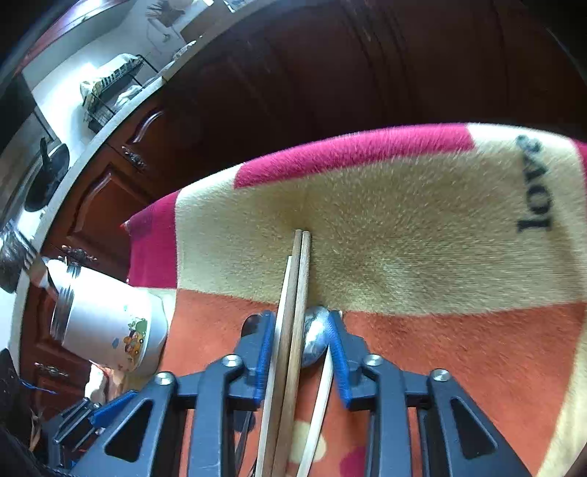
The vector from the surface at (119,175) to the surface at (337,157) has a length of 840mm.
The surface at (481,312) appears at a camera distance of 83mm.
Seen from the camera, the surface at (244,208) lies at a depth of 160mm.
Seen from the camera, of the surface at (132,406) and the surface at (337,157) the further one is the surface at (337,157).
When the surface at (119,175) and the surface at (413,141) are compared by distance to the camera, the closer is the surface at (413,141).
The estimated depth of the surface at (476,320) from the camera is 84mm.
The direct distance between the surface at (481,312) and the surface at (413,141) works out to 95mm.
